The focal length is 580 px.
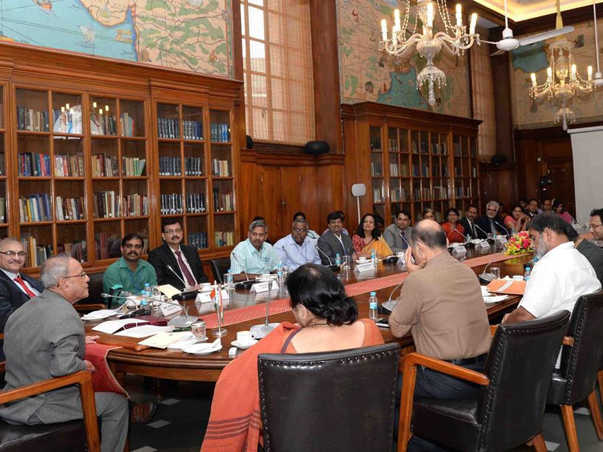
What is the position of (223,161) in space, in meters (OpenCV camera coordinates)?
(-0.94, -0.78, 6.99)

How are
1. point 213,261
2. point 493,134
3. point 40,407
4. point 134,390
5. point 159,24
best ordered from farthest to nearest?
1. point 493,134
2. point 159,24
3. point 213,261
4. point 134,390
5. point 40,407

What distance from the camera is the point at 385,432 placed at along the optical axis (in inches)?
81.6

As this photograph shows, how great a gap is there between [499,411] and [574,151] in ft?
31.0

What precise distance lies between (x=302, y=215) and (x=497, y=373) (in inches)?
209

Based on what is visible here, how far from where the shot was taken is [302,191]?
895 cm

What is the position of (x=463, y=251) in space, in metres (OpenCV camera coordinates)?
(1.91, 0.30, 6.79)

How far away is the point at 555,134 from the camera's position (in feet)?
42.8

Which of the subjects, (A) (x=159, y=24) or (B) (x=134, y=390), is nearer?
(B) (x=134, y=390)

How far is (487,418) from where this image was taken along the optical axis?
7.86 feet

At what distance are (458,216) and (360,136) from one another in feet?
6.69

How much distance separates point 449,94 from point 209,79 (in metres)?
6.71

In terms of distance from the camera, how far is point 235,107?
727cm

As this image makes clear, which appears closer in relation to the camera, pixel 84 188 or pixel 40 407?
pixel 40 407

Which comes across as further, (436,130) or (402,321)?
(436,130)

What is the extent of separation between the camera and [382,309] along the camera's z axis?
3.49m

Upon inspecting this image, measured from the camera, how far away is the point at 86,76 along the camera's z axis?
5705 mm

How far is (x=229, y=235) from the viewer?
7.06 metres

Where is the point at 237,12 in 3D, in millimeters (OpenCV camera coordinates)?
(-822, -2757, 7478)

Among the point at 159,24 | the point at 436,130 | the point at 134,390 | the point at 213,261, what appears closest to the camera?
the point at 134,390

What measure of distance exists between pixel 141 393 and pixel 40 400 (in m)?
1.94

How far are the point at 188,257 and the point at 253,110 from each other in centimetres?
330

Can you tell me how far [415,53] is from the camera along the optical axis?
10.9 m
